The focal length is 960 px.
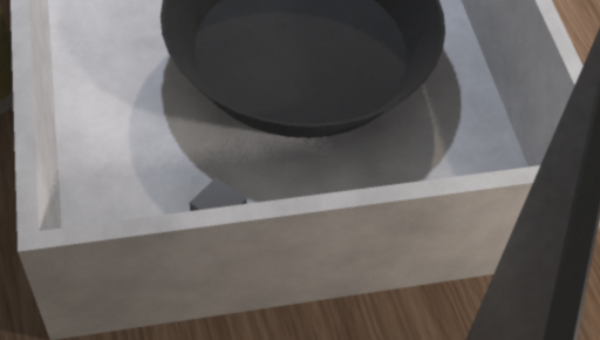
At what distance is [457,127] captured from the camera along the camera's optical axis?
2.632ft

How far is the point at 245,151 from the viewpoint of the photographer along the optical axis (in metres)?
0.776

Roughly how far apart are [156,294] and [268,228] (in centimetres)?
10.0

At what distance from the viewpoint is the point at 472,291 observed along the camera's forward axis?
713mm

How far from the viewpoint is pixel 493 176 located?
62.8cm

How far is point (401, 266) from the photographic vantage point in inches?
26.97

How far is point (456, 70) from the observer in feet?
2.756

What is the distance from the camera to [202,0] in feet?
2.802

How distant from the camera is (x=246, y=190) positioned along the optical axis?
75.3 cm

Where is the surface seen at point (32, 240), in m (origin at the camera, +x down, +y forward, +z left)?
(0.043, 0.581, 0.162)

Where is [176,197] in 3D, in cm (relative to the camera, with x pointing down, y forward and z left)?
(2.2, 74.6, 9.6)

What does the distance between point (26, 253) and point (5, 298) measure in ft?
0.418

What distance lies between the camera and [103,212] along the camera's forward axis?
0.735m

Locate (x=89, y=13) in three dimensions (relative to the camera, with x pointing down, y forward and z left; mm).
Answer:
(-139, 858, 188)
